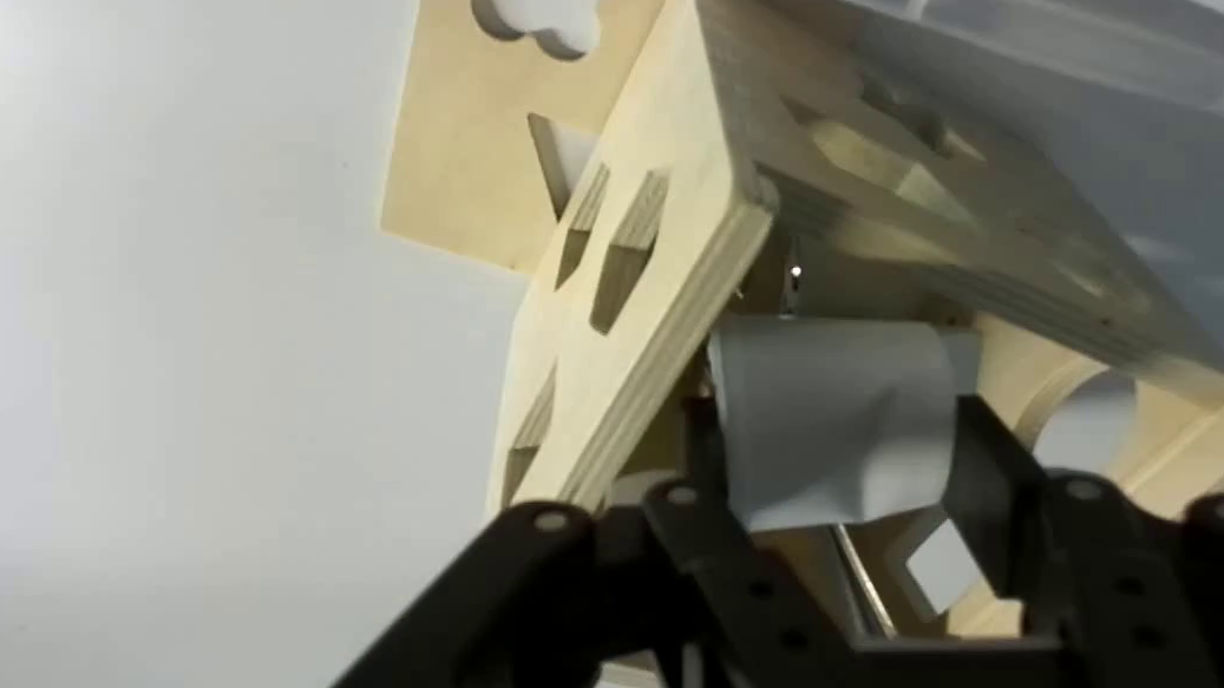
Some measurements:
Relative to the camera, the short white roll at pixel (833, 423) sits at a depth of 16cm.
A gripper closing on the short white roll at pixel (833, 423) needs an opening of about 4cm.
